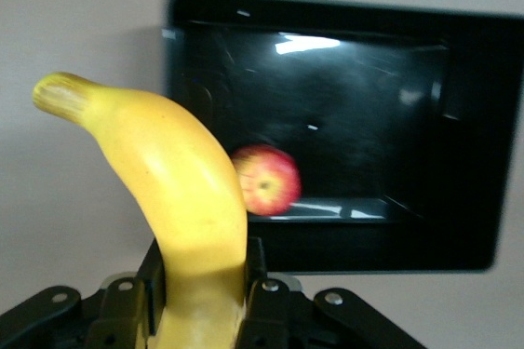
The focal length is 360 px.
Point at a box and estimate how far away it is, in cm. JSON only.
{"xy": [487, 187], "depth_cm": 36.0}
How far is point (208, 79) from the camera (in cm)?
38.7
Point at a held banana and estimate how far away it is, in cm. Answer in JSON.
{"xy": [175, 205], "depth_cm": 13.2}
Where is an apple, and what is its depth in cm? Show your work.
Position in the image: (268, 179)
Edges: (258, 144), (280, 214)
Apparent size = sqrt((280 - 258)^2 + (214 - 144)^2) = 73 px
Real size ≈ 7.5 cm
Distance from the camera = focal length * real size / apparent size = 360 * 7.5 / 73 = 37.0 cm
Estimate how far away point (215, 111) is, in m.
0.394
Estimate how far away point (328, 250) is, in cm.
37.7
